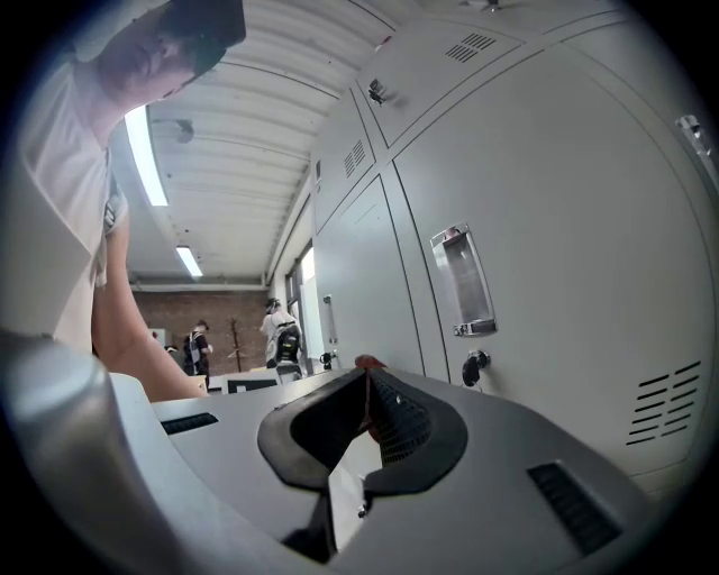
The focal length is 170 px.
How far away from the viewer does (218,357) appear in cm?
287.3

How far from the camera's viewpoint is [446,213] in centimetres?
15.9

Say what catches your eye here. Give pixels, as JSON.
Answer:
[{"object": "locker door", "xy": [563, 224]}]

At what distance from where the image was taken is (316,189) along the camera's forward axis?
46.7 centimetres

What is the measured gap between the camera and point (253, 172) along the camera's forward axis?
1490 mm

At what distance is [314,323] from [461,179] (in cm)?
247.7

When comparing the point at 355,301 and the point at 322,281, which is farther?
the point at 322,281

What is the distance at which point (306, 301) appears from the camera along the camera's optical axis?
2.62 metres

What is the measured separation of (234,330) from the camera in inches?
125.25

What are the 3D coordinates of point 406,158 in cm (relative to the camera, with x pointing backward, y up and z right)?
(-19.8, 17.4, 5.9)

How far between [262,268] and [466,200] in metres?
4.08

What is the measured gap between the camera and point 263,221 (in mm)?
2236

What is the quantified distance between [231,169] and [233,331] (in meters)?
3.27

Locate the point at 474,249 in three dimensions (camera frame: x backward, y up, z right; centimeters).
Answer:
(-13.8, 3.3, 10.3)

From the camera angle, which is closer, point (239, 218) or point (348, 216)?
point (348, 216)

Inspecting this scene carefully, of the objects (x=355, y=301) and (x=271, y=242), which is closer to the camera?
(x=355, y=301)

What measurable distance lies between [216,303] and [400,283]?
4.45 meters

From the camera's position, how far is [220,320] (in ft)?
10.14
